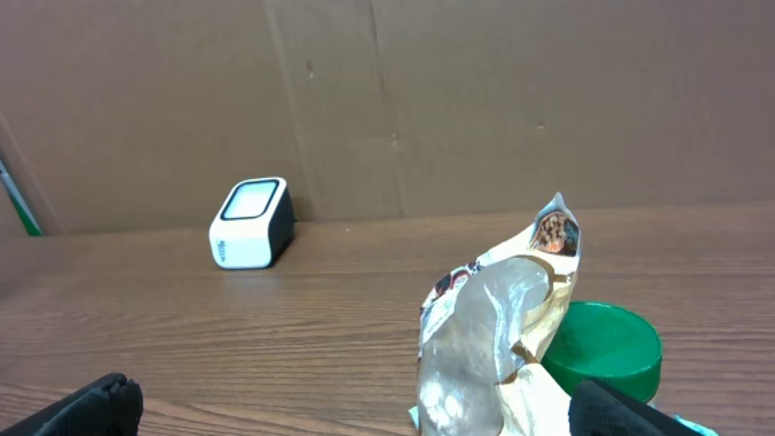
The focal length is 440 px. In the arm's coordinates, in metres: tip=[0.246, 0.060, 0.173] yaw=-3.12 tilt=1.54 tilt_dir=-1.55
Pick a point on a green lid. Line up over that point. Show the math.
Green lid: pixel (605, 343)
Spot straight below the gripper: below the image
Offset right in the image ≈ 0.117 m
Offset up in the image ≈ 0.119 m
Image right, in the arm's axes = (cos(yaw), sin(yaw)) = (cos(-3.12), sin(-3.12)) = (-1.000, -0.022)
Image up, in the arm's axes = (-sin(yaw), cos(yaw)) = (0.022, -1.000)
Move = offset right × image right + offset up × image up = 0.117 × (-1.000, -0.022) + 0.119 × (0.022, -1.000) = (-0.114, -0.122) m
Target = tip + move = (0.246, 0.060) + (-0.114, -0.122) = (0.132, -0.062) m
Distance to move = √((-0.114)² + (-0.122)²) = 0.167 m
Lined up already (within 0.02 m)? 0.167 ≥ 0.02, so no
